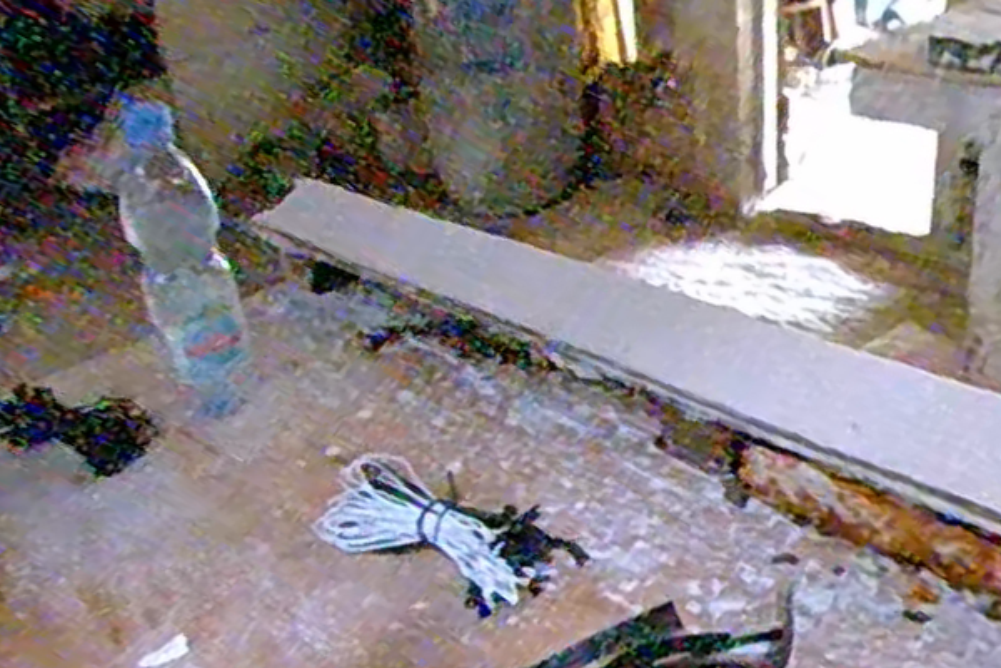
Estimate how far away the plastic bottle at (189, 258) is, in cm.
77.1
